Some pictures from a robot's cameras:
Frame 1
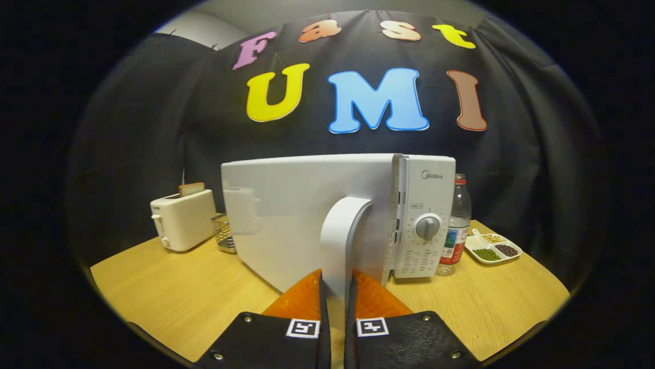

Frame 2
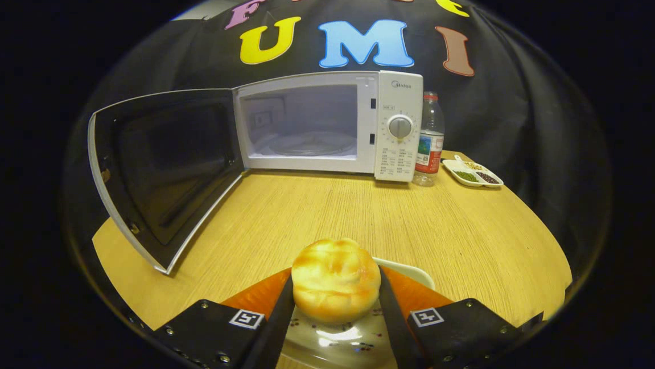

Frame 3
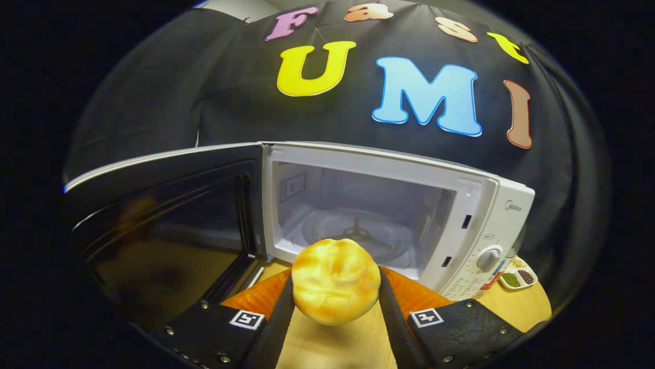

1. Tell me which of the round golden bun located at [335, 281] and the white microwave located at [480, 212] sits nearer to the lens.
round golden bun
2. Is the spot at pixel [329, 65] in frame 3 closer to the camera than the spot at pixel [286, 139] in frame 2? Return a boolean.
False
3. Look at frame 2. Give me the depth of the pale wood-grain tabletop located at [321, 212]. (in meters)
0.290
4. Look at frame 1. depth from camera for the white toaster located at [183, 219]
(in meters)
0.372
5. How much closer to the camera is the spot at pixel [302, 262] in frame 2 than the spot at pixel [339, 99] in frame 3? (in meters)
0.436
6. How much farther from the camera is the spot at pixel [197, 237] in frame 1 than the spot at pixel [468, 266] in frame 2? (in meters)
0.254
